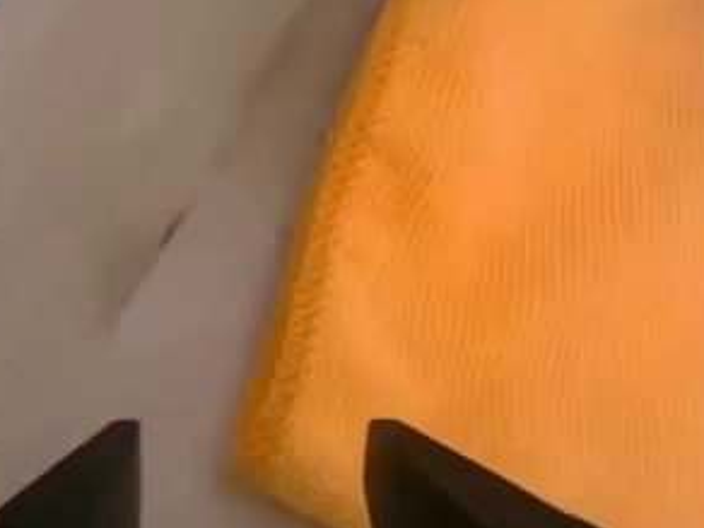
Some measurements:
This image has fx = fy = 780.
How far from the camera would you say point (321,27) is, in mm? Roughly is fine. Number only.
166
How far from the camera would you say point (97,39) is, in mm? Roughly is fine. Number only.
145
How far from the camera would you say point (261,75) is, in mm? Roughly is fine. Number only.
156
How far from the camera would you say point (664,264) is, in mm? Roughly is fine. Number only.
176
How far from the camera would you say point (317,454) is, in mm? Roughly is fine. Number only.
130
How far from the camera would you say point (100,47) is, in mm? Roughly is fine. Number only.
145
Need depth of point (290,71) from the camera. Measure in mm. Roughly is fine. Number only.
159
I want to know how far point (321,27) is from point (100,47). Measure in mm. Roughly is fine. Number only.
47
